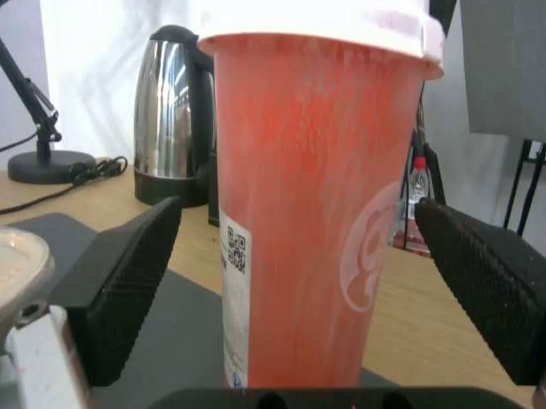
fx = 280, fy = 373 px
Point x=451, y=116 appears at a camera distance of 218.5 cm.
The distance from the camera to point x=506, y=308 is 8.1 cm.
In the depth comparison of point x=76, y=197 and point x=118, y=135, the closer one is point x=76, y=197.
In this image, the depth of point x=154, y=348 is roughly 23.1 cm.
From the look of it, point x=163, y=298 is 28.5 cm from the camera.
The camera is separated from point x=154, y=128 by 48.2 cm.
